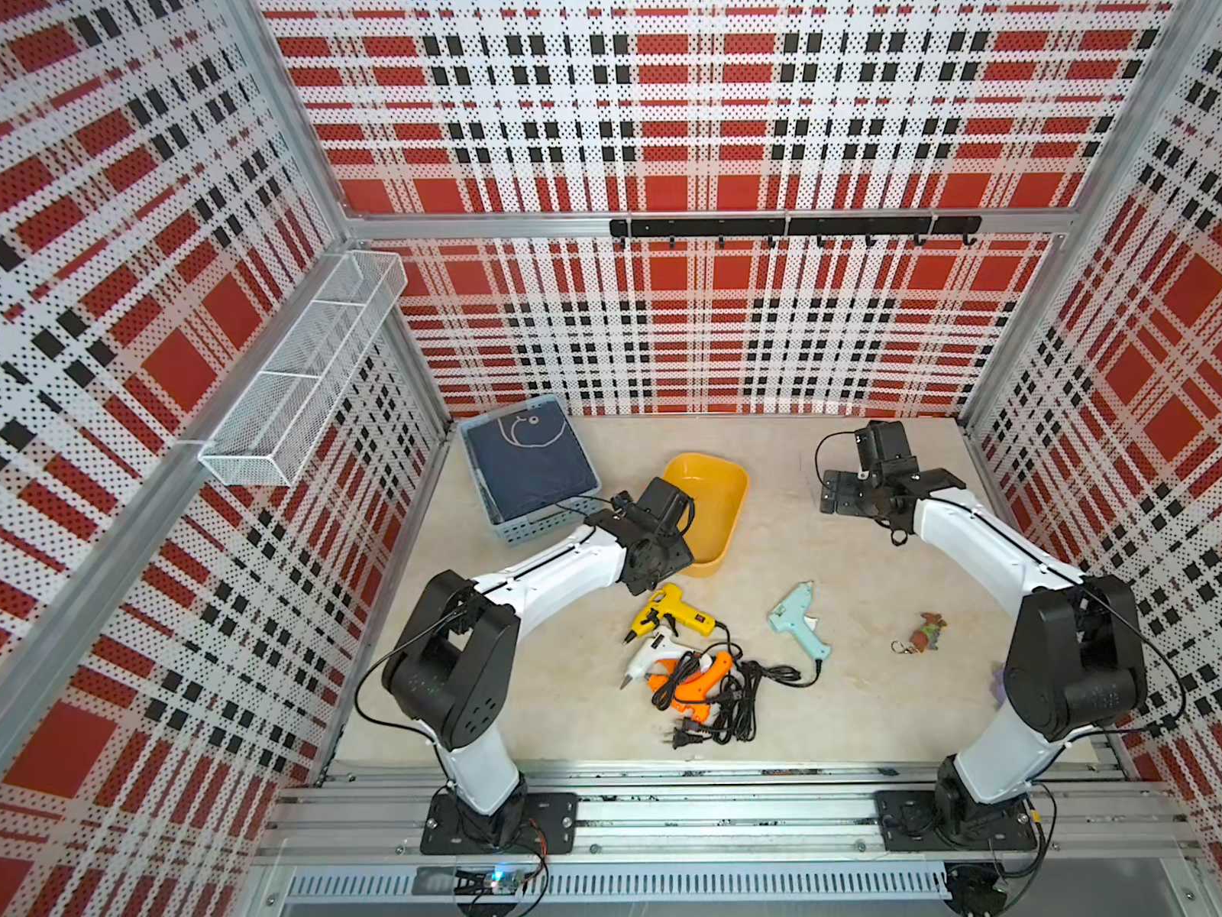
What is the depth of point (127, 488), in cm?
57.2
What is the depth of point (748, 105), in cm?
79.8
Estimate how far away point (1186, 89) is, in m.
0.745
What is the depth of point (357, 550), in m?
0.976
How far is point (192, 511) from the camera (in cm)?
64.5
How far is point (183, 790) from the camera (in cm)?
62.8
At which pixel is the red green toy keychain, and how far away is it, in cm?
(926, 637), 90.4 cm
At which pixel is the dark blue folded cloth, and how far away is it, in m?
(527, 460), 1.082 m
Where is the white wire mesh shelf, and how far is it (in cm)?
(268, 437), 69.5 cm
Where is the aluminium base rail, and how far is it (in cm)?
(647, 835), 74.2 cm
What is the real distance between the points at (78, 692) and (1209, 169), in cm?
138.1
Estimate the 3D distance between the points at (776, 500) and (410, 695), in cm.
77.7
